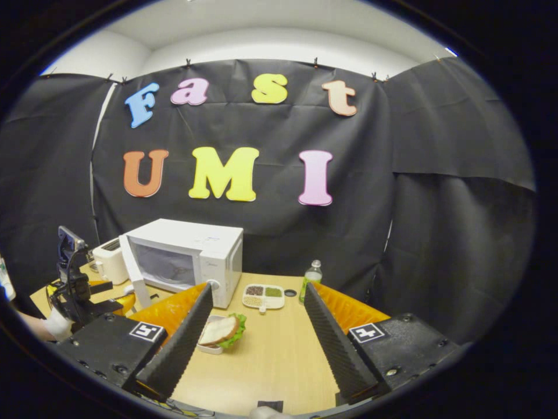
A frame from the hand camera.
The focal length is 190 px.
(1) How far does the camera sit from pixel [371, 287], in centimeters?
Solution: About 95.9 cm.
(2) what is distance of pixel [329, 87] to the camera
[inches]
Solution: 32.1 in from the camera.
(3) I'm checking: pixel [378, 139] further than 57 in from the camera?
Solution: No
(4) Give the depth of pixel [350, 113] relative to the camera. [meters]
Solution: Close to 0.840 m.
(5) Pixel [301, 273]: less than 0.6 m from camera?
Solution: No
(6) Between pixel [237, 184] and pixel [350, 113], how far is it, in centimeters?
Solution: Close to 76.5 cm.
